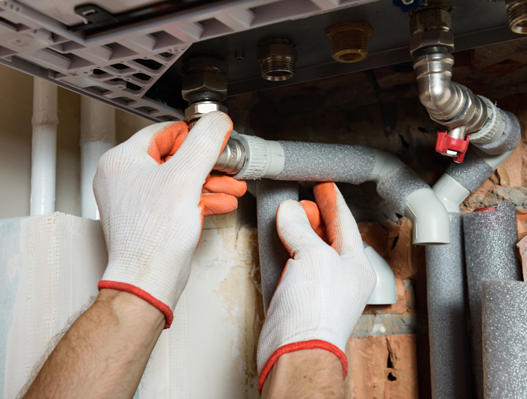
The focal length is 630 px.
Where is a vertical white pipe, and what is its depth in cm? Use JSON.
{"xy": [44, 147], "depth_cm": 71.1}
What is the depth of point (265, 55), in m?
0.582
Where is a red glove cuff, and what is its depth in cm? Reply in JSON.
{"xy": [300, 348], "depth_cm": 53.8}
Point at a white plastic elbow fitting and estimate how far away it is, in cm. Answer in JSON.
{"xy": [382, 279], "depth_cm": 67.7}
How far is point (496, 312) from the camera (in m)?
0.531
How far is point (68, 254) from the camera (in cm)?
58.8
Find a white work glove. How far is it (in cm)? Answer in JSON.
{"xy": [161, 205], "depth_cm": 55.4}
